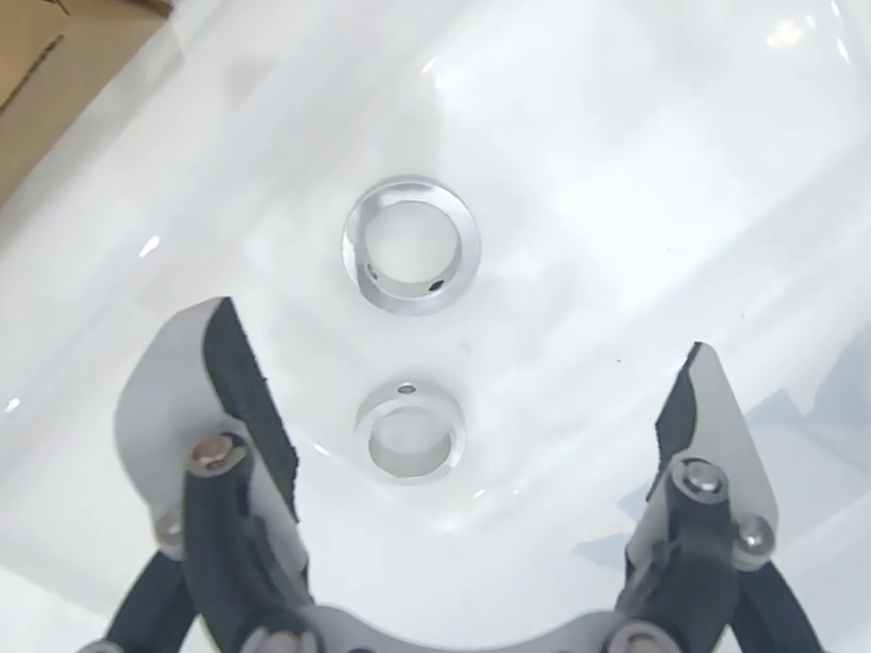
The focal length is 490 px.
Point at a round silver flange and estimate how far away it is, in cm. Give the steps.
Location: (443, 287)
Edges: (411, 176), (411, 315)
Size in the image = 315 - 176 = 139 px
Real size ≈ 5.2 cm
Distance = focal length · real size / size in the image = 490 · 5.2 / 139 = 18.3 cm
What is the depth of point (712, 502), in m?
0.08
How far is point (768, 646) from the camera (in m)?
0.07
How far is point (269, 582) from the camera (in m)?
0.07
